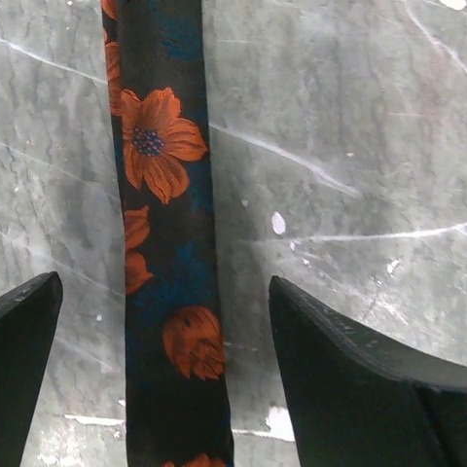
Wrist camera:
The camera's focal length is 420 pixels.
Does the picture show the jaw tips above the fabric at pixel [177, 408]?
yes

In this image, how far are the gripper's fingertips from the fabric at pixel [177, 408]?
41 millimeters

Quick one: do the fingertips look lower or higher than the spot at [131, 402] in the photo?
higher

